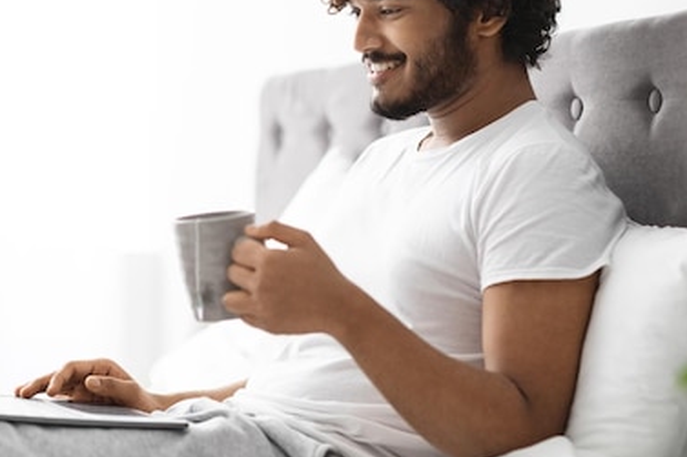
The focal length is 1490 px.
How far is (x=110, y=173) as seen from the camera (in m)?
3.44

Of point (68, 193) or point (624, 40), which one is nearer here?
point (624, 40)

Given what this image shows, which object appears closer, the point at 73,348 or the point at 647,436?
the point at 647,436

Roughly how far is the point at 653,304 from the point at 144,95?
197cm

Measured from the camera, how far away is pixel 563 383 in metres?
1.65

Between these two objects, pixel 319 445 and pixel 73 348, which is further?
pixel 73 348

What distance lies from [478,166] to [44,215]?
1.86 metres

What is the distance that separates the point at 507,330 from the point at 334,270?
21 centimetres

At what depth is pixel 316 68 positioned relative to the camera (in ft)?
8.69

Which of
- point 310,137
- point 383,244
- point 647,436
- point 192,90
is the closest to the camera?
point 647,436

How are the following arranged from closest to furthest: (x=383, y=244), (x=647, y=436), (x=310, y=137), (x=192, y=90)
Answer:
1. (x=647, y=436)
2. (x=383, y=244)
3. (x=310, y=137)
4. (x=192, y=90)

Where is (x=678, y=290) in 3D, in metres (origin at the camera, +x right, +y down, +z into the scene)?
(0.36, 0.07, 1.60)

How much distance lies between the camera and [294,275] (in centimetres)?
150

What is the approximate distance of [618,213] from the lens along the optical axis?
176cm

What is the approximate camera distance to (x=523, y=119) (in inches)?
73.6

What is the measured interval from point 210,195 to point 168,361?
2.78 ft

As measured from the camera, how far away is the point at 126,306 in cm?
343

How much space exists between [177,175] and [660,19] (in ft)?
5.49

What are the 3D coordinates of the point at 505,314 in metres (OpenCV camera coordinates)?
(0.18, 0.09, 1.63)

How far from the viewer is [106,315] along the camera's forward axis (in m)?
3.43

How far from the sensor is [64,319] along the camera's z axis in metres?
3.44

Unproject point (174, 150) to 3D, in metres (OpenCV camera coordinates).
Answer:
(-0.38, -0.18, 3.33)

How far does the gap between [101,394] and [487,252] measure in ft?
1.90
